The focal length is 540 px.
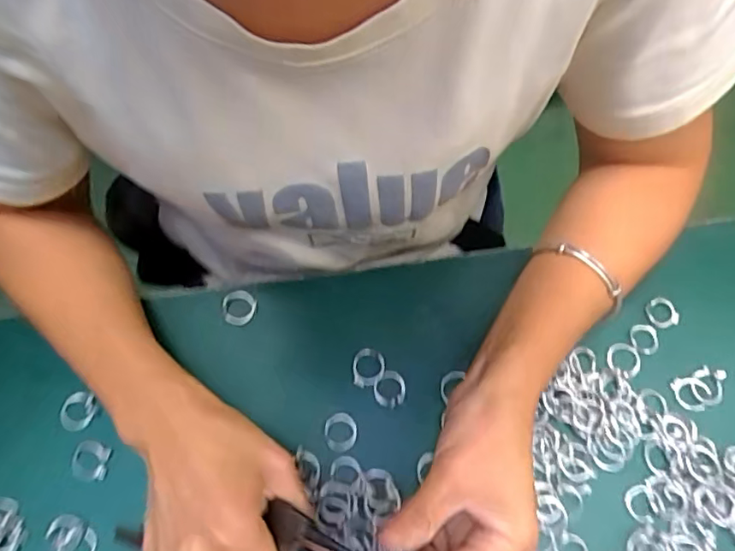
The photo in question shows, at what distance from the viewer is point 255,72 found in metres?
0.240

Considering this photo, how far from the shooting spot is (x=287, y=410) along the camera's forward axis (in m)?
0.380

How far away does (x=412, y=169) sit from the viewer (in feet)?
0.924

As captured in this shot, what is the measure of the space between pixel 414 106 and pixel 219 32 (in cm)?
9.2

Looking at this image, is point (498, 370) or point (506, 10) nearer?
point (506, 10)

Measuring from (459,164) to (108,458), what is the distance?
29.6 cm

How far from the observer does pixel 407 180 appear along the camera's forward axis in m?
0.287

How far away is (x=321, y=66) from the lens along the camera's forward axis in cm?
24.1

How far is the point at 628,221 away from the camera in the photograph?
13.10 inches

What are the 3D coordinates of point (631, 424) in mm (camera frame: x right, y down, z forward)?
(175, 99, 356)

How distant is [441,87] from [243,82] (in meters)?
0.090

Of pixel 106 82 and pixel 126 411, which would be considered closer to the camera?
pixel 106 82

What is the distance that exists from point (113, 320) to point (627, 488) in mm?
339

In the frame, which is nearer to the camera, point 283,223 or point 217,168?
point 217,168

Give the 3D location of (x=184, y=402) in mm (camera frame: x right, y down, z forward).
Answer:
(-99, 69, 291)

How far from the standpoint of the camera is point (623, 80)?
28.5cm

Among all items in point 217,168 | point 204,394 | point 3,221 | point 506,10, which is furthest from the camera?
point 3,221

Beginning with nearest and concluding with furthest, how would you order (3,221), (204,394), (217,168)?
1. (217,168)
2. (204,394)
3. (3,221)

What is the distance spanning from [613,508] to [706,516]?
0.186 feet

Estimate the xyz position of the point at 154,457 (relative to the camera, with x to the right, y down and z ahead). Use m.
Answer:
(-0.111, 0.095, 0.282)

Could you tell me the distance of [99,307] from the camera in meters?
0.319

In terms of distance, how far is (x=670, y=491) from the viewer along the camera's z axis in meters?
0.346

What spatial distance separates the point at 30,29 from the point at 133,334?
165 mm
